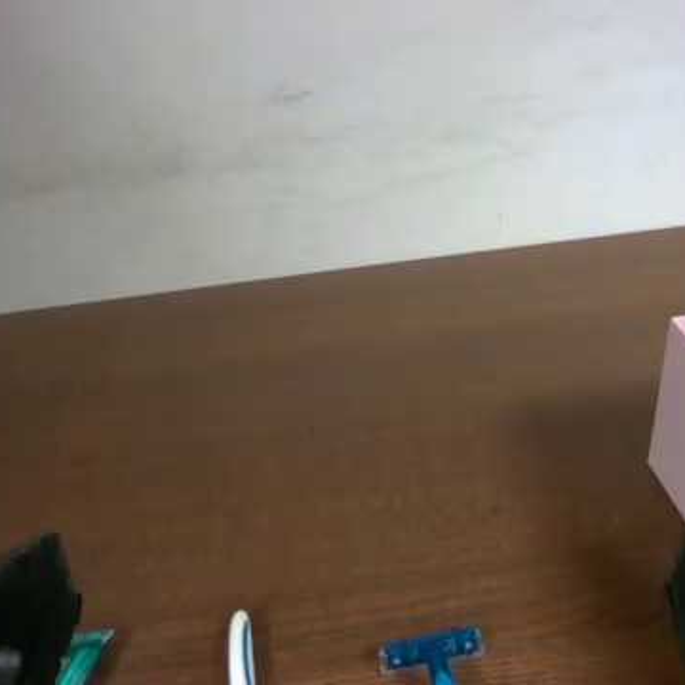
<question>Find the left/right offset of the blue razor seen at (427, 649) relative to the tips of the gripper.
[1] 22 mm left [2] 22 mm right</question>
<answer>[2]</answer>
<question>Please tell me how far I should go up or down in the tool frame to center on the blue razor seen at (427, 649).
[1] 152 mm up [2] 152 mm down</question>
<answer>[2]</answer>
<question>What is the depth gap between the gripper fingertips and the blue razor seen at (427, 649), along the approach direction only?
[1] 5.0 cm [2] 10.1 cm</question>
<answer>[2]</answer>
